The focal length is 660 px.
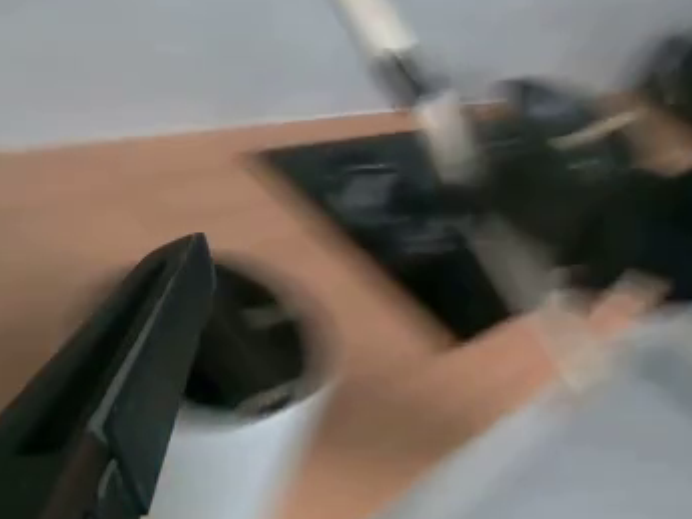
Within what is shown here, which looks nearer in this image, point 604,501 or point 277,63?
point 277,63

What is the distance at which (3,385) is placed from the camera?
0.538 meters

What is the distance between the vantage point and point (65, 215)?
0.721 m

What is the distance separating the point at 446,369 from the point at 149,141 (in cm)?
49.4

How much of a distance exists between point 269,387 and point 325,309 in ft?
1.270

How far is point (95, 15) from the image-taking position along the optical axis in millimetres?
784

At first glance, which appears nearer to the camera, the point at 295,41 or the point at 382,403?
the point at 382,403

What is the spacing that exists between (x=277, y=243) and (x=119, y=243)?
0.189m

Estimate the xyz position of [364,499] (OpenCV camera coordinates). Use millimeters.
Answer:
(17, 216, 577)

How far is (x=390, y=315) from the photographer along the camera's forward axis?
2.601ft

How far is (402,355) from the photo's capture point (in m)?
0.747

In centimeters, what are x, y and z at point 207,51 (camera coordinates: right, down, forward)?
(-18.7, -28.6, 92.2)

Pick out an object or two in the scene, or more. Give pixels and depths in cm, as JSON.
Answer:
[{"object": "holder", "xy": [241, 463], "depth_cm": 35.5}]

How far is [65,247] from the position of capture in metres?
0.684

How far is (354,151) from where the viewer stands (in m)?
1.097

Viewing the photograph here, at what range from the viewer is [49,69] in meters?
0.791

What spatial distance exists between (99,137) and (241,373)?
596 millimetres

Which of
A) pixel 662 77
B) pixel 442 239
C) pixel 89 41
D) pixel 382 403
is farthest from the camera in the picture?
pixel 662 77
